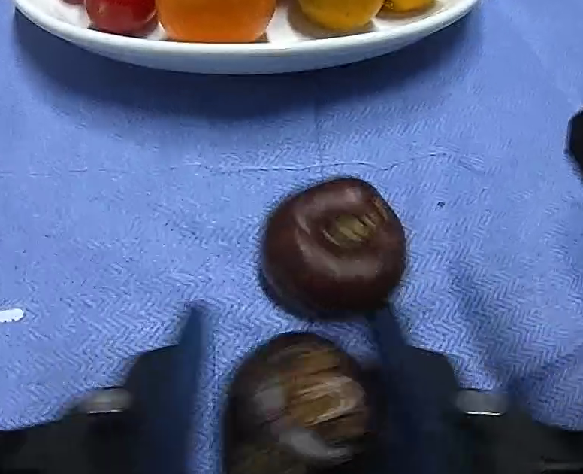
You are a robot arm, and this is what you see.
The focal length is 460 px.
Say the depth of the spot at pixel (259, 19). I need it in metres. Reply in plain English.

The z-distance from the camera to the spot at pixel (259, 19) is 0.155 metres.

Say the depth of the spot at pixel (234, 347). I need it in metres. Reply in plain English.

The z-distance from the camera to the spot at pixel (234, 347) is 0.128 metres.

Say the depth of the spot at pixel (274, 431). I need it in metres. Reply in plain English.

The z-distance from the camera to the spot at pixel (274, 431) is 0.095 metres.

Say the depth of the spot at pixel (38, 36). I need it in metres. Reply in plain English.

The z-distance from the camera to the spot at pixel (38, 36) is 0.187 metres.

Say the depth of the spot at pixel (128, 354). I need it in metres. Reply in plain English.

The z-distance from the camera to the spot at pixel (128, 354) is 0.125 metres.

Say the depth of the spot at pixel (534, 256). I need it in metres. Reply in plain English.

The z-distance from the camera to the spot at pixel (534, 256) is 0.146 metres.

